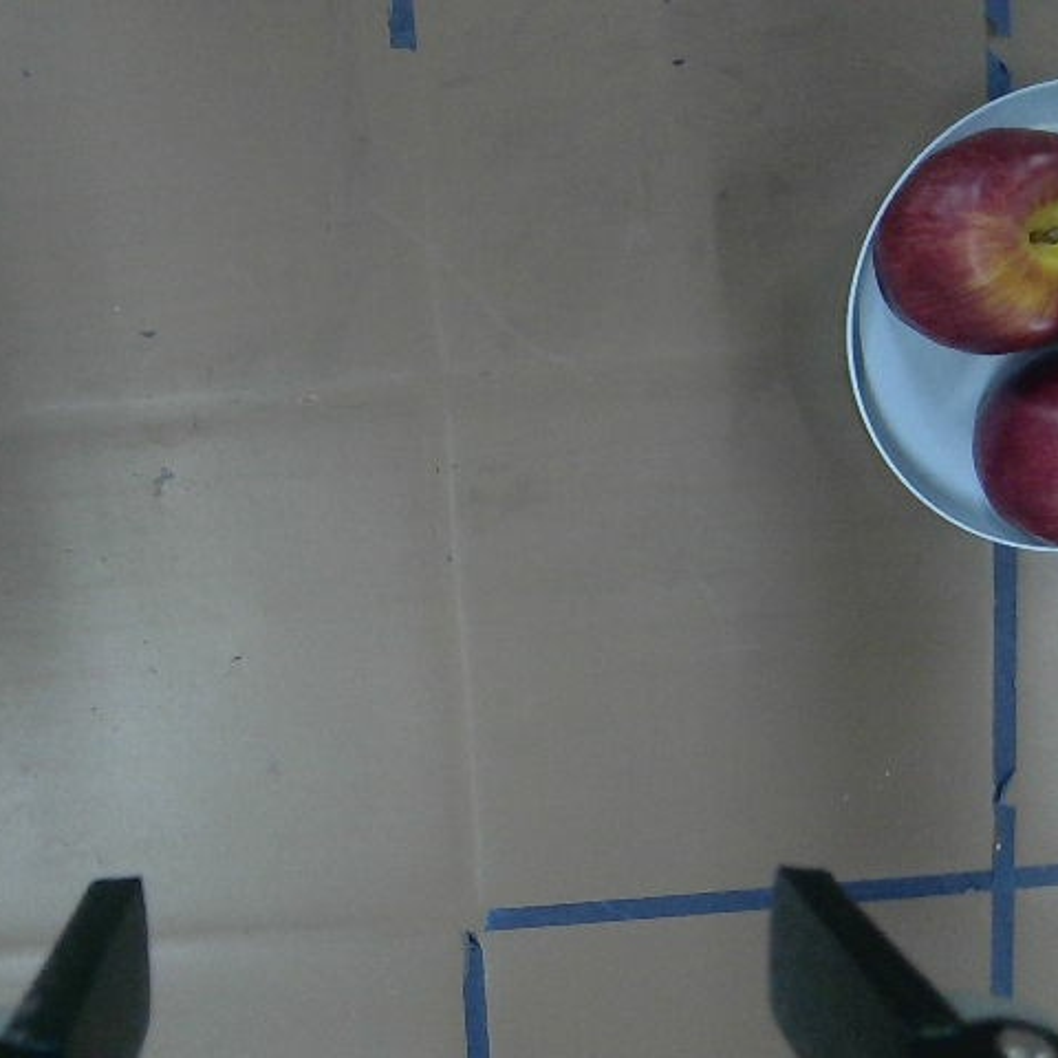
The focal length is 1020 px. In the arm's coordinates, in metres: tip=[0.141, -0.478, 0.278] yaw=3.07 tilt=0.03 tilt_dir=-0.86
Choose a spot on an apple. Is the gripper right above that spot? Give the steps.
Apple: pixel (977, 230)
Spot straight below the gripper: (422, 619)
Offset right in the image ≈ 0.190 m
Offset up in the image ≈ 0.144 m
Image right, in the arm's axes = (cos(yaw), sin(yaw)) = (cos(3.07), sin(3.07)) = (-0.997, 0.072)
Image up, in the arm's axes = (-sin(yaw), cos(yaw)) = (-0.072, -0.997)
Move = offset right · image right + offset up · image up = 0.190 · (-0.997, 0.072) + 0.144 · (-0.072, -0.997) = (-0.200, -0.130) m
New position = tip + move = (0.141, -0.478) + (-0.200, -0.130) = (-0.059, -0.608) m
Distance to move = √((-0.200)² + (-0.130)²) = 0.239 m
Lined up (within 0.02 m)? 0.239 ≥ 0.02, so no
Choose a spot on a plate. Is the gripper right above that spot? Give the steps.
Plate: pixel (918, 391)
Spot straight below the gripper: (422, 619)
Offset right in the image ≈ 0.205 m
Offset up in the image ≈ 0.093 m
Image right, in the arm's axes = (cos(yaw), sin(yaw)) = (cos(3.07), sin(3.07)) = (-0.997, 0.072)
Image up, in the arm's axes = (-sin(yaw), cos(yaw)) = (-0.072, -0.997)
Move = offset right · image right + offset up · image up = 0.205 · (-0.997, 0.072) + 0.093 · (-0.072, -0.997) = (-0.211, -0.078) m
New position = tip + move = (0.141, -0.478) + (-0.211, -0.078) = (-0.070, -0.556) m
Distance to move = √((-0.211)² + (-0.078)²) = 0.225 m
Lined up (within 0.02 m)? 0.225 ≥ 0.02, so no
